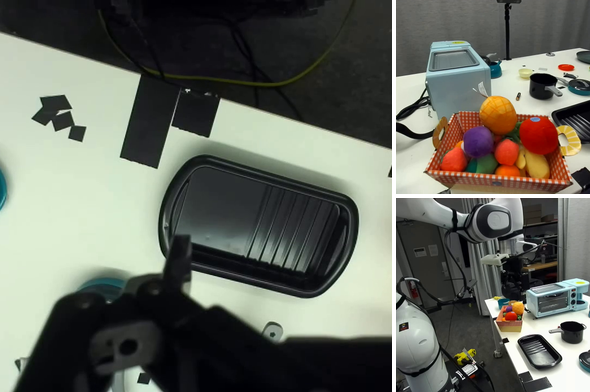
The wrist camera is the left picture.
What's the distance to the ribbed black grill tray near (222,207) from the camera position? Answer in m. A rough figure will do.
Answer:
approx. 0.53 m
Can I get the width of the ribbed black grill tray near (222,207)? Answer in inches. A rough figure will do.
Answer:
approx. 6 in
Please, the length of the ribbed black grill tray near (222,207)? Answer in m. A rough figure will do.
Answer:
approx. 0.26 m
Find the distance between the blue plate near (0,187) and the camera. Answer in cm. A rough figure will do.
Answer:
approx. 50 cm
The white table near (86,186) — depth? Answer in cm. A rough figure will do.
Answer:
approx. 52 cm
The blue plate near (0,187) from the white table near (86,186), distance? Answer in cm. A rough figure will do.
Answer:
approx. 10 cm
